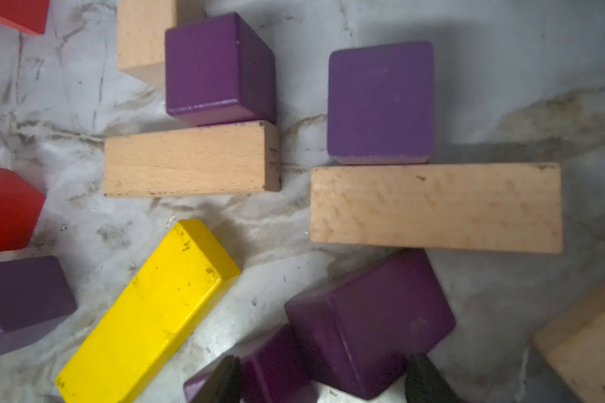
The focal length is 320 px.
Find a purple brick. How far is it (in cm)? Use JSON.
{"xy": [375, 317], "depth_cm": 9.5}
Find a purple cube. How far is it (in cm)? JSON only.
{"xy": [219, 57], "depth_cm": 10.5}
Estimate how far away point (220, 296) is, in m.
0.128
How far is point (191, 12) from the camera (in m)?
0.132
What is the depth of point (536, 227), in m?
0.091
